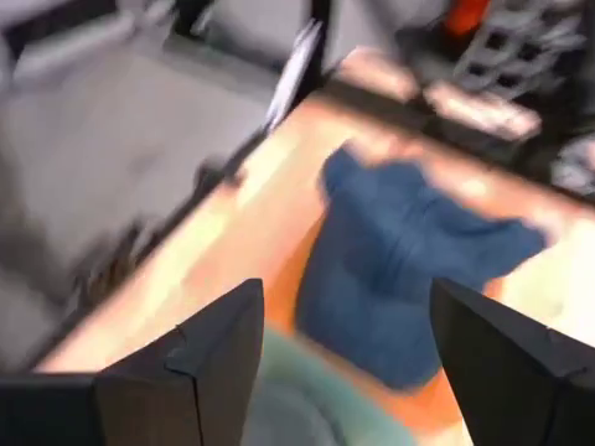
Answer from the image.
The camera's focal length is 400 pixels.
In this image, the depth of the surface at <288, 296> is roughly 41.9 cm.
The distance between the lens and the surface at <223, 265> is 43.9 cm.
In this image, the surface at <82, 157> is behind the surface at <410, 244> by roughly 135.3 cm.
